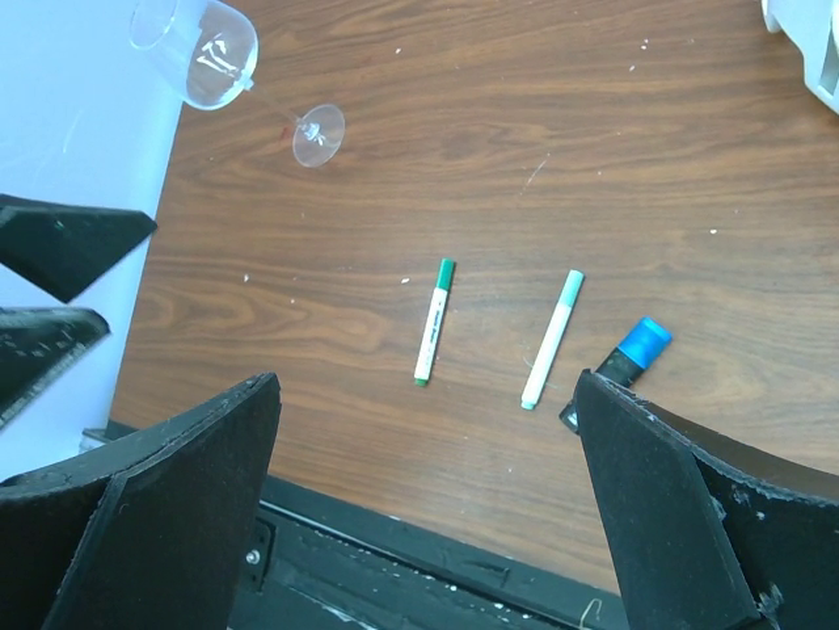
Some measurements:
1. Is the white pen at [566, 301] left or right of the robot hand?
The white pen at [566, 301]? right.
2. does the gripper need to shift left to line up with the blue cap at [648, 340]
nope
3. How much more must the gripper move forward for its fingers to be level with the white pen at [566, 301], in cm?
20.9 centimetres more.
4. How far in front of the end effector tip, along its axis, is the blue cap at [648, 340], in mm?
Close to 156 millimetres.
